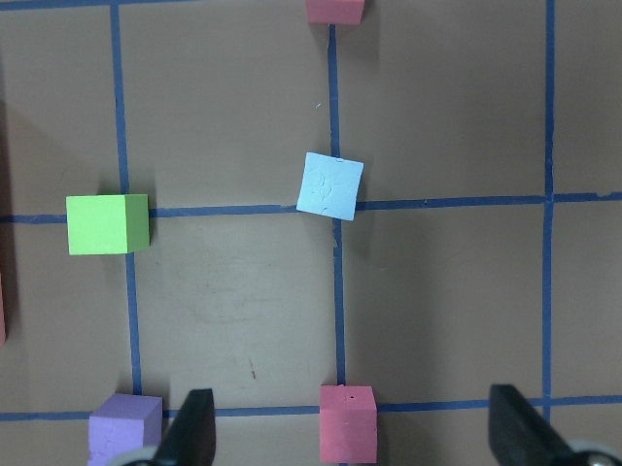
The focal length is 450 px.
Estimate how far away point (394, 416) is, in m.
0.533
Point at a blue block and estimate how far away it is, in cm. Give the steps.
Position in the image: (331, 179)
Endpoints: (324, 215), (335, 158)
Apparent size = √((335 − 324)² + (215 − 158)²) = 58 px
Real size ≈ 5.8 cm
Distance = focal length × real size ÷ apparent size = 450 × 5.8 ÷ 58 = 45.0 cm
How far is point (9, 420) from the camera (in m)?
0.538
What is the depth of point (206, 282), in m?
0.524
